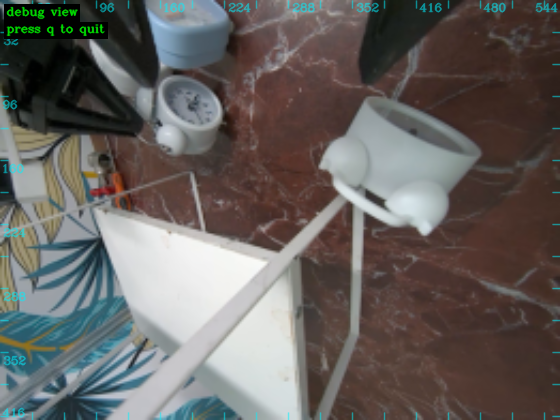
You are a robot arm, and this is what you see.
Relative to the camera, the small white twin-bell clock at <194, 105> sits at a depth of 30.1 cm.
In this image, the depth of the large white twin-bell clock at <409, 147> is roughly 15.2 cm.
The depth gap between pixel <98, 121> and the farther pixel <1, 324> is 28.3 cm.
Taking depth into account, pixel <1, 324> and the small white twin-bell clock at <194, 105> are 70.6 cm apart.
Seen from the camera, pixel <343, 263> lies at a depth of 31.0 cm.
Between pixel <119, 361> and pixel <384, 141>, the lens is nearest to pixel <384, 141>.
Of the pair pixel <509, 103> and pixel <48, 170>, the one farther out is pixel <48, 170>.
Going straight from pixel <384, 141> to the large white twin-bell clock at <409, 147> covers 1.5 cm.
